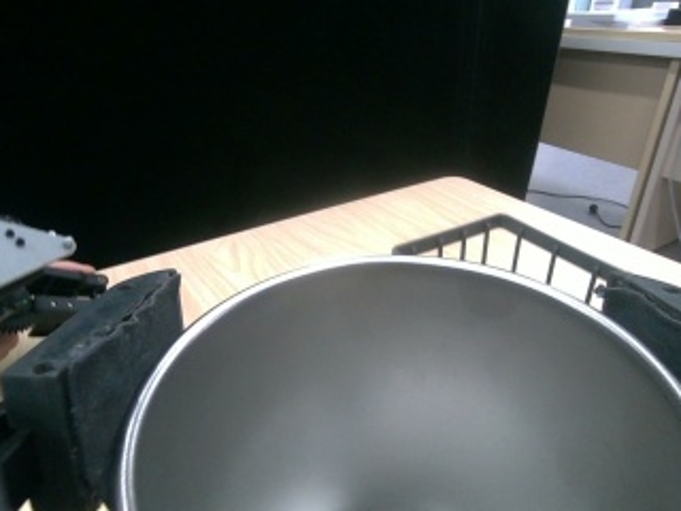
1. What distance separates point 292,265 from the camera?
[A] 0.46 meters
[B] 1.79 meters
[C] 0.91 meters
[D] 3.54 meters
A
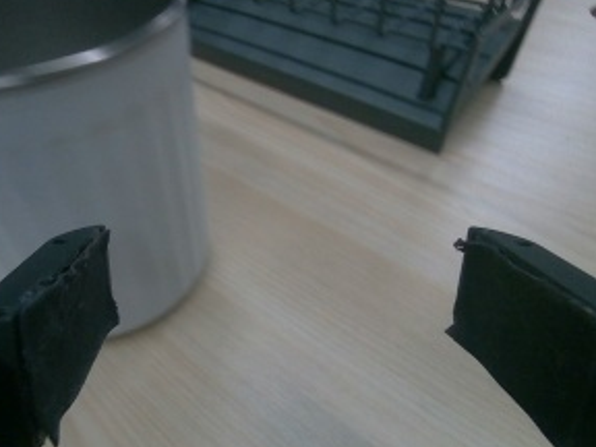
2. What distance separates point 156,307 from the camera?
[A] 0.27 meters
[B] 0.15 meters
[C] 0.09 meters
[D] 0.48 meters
B
